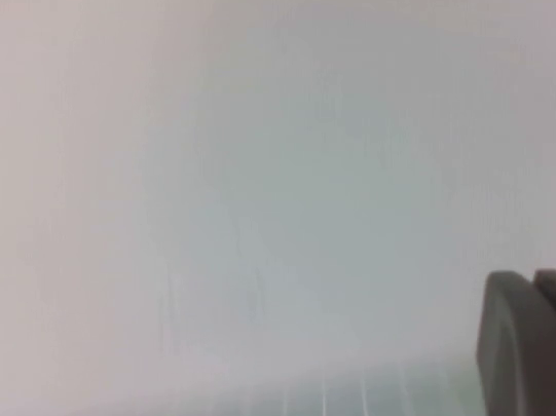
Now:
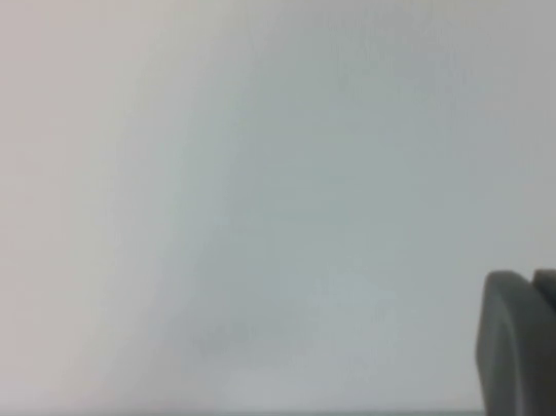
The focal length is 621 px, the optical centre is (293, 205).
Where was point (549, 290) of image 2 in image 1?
on the gripper
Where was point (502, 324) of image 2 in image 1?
on the gripper
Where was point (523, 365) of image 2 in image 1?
on the gripper
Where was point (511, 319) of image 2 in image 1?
on the gripper
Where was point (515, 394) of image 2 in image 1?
on the gripper
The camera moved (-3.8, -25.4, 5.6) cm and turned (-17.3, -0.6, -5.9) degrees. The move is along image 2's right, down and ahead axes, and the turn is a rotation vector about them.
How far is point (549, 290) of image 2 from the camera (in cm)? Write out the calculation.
Same point in image 1: it moves with the camera, so can't triangulate
Estimated depth ≈ 10.5 cm
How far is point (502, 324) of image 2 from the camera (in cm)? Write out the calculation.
Same point in image 1: it moves with the camera, so can't triangulate
Estimated depth ≈ 9.7 cm
